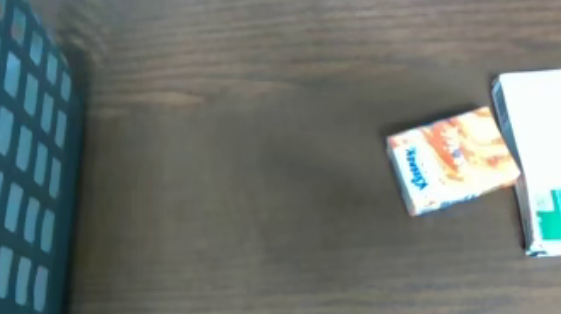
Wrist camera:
Q1. Any idea how far the spot at pixel column 515, row 73 is from the spot at pixel column 407, row 291?
[A] 83 mm
[B] 20 mm
[C] 41 mm
[D] 167 mm
A1. D

Q2. Can you measure the spot at pixel column 201, row 44 to the spot at pixel column 298, row 157?
[A] 251 mm
[B] 134 mm
A2. B

Q3. What is the distance between the camera and the spot at pixel column 201, row 44?
[A] 464 mm
[B] 1877 mm
[C] 933 mm
A3. A

Q4. Are the camera and the spot at pixel column 407, row 291 separated by more than 500 mm?
[A] Yes
[B] No
A4. B

